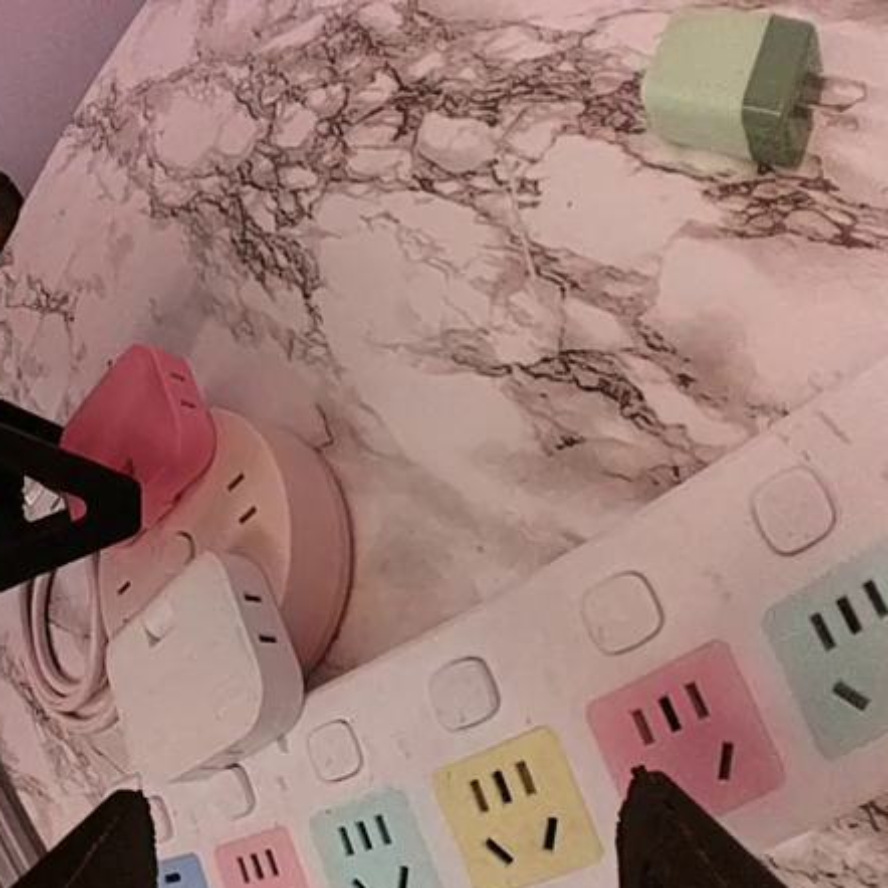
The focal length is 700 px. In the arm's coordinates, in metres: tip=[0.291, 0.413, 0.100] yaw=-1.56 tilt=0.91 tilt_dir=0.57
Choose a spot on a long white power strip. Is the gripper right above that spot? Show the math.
Long white power strip: at (651, 663)
Spot straight below the gripper: (533, 773)
Gap right in the image ≈ 0.027 m
Gap up in the image ≈ 0.024 m
Image right, in the arm's axes = (cos(yaw), sin(yaw)) = (cos(-1.56), sin(-1.56)) = (0.011, -1.000)
Image up, in the arm's axes = (-sin(yaw), cos(yaw)) = (1.000, 0.011)
Move = gap right × image right + gap up × image up = 0.027 × (0.011, -1.000) + 0.024 × (1.000, 0.011) = (0.024, -0.027) m
Target = tip + move = (0.291, 0.413) + (0.024, -0.027) = (0.315, 0.386) m
Length of the move = √(0.024² + (-0.027)²) = 0.036 m
Lined up (within 0.02 m)? 0.036 ≥ 0.02, so no
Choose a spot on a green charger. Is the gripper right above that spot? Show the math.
Green charger: at (732, 85)
Spot straight below the gripper: (533, 773)
Gap right in the image ≈ 0.074 m
Gap up in the image ≈ 0.162 m
Image right, in the arm's axes = (cos(yaw), sin(yaw)) = (cos(-1.56), sin(-1.56)) = (0.011, -1.000)
Image up, in the arm's axes = (-sin(yaw), cos(yaw)) = (1.000, 0.011)
Move = gap right × image right + gap up × image up = 0.074 × (0.011, -1.000) + 0.162 × (1.000, 0.011) = (0.163, -0.072) m
Target = tip + move = (0.291, 0.413) + (0.163, -0.072) = (0.454, 0.341) m
Length of the move = √(0.163² + (-0.072)²) = 0.178 m
Lined up (within 0.02 m)? 0.178 ≥ 0.02, so no
